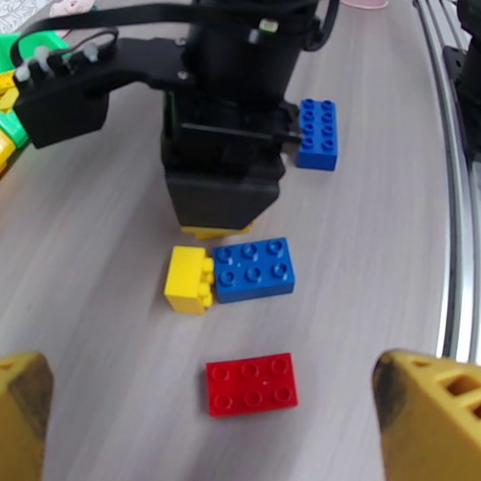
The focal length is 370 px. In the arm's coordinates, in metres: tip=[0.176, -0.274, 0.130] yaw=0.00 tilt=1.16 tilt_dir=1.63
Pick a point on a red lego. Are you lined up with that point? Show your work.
Red lego: pixel (251, 385)
Going straight down, the gripper lands at: (236, 412)
Offset right in the image ≈ 0.008 m
Offset up in the image ≈ 0.016 m
Image right, in the arm's axes = (cos(yaw), sin(yaw)) = (cos(0.00), sin(0.00)) = (1.000, 0.000)
Image up, in the arm's axes = (-sin(yaw), cos(yaw)) = (0.000, 1.000)
Move = offset right · image right + offset up · image up = 0.008 · (1.000, 0.000) + 0.016 · (0.000, 1.000) = (0.008, 0.016) m
Target = tip + move = (0.176, -0.274) + (0.008, 0.016) = (0.184, -0.258) m
Distance to move = √(0.008² + 0.016²) = 0.018 m
Lined up (within 0.02 m)? 0.018 < 0.02, so yes
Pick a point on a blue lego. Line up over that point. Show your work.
Blue lego: pixel (253, 269)
Going straight down, the gripper lands at: (236, 412)
Offset right in the image ≈ 0.013 m
Offset up in the image ≈ 0.085 m
Image right, in the arm's axes = (cos(yaw), sin(yaw)) = (cos(0.00), sin(0.00)) = (1.000, 0.000)
Image up, in the arm's axes = (-sin(yaw), cos(yaw)) = (0.000, 1.000)
Move = offset right · image right + offset up · image up = 0.013 · (1.000, 0.000) + 0.085 · (0.000, 1.000) = (0.013, 0.085) m
Target = tip + move = (0.176, -0.274) + (0.013, 0.085) = (0.189, -0.189) m
Distance to move = √(0.013² + 0.085²) = 0.086 m
Lined up before moving (within 0.02 m)? 0.086 ≥ 0.02, so no
